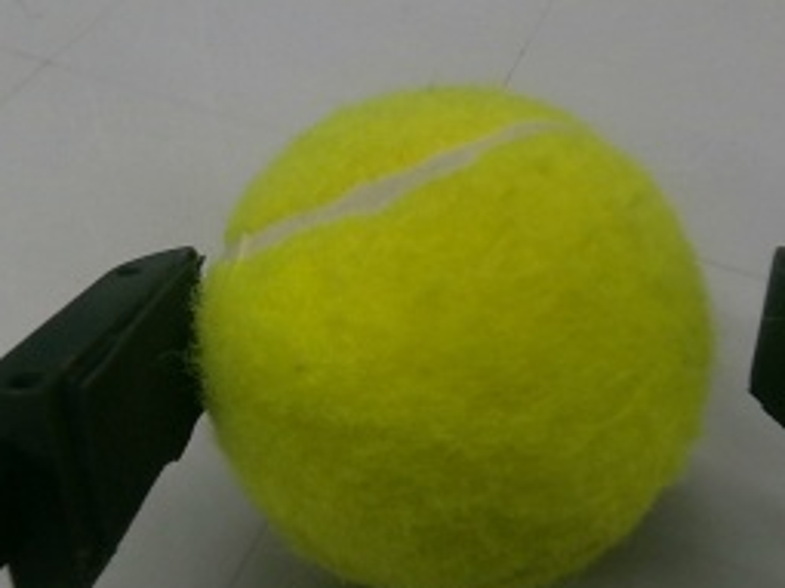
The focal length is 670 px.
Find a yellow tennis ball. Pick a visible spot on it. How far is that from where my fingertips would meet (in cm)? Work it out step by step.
Where the fingertips would meet: pixel (479, 303), depth ≈ 11.2 cm
Yellow tennis ball: pixel (454, 309), depth ≈ 6.5 cm
Forward = object depth - fingertip depth = 6.5 - 11.2 = -4.7 cm
Right of the fingertips ≈ -0.6 cm
Down from the fingertips ≈ -0.2 cm
Straight-line distance = √(forward² + right² + down²) = √((-4.7)² + (-0.6)² + (-0.2)²) = 4.7 cm
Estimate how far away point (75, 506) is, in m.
0.063
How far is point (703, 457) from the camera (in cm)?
11.9
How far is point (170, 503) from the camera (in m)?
0.115
